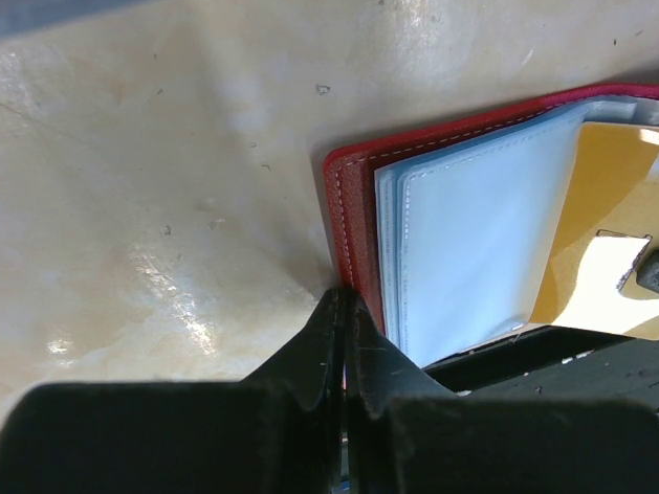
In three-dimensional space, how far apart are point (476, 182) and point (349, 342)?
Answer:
That's roughly 2.1 in.
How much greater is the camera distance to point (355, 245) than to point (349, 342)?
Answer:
Roughly 1.1 in farther from the camera.
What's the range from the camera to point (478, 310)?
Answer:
Somewhere near 6.1 in.
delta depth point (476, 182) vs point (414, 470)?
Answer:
3.4 in farther.
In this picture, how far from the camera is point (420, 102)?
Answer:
It's 4.2 in away.
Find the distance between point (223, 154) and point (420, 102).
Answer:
Best guess: 1.9 in.
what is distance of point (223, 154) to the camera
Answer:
Around 4.1 in.
